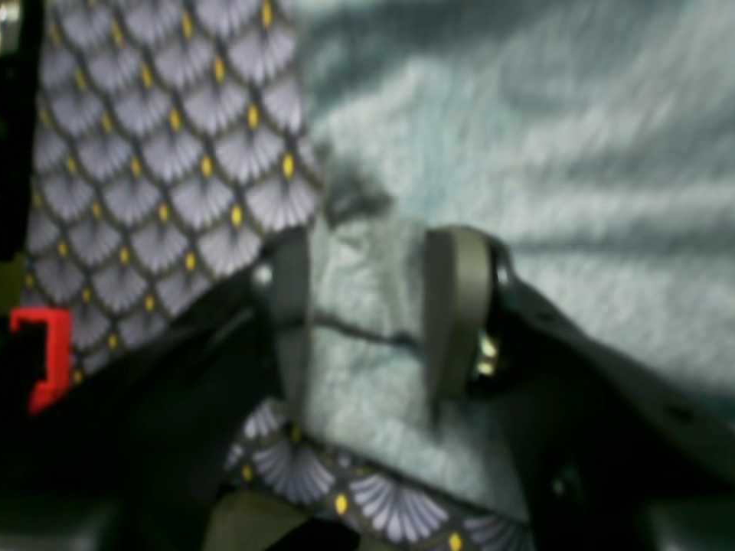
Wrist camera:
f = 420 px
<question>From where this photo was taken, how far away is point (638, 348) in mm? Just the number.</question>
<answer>106</answer>
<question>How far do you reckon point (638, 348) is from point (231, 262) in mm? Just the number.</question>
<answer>137</answer>
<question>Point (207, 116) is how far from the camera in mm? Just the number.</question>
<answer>168</answer>
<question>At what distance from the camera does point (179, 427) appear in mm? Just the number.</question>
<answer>70</answer>
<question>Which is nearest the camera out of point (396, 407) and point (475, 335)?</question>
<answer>point (475, 335)</answer>
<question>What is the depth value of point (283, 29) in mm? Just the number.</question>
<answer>156</answer>
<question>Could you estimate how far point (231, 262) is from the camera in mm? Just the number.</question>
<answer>163</answer>
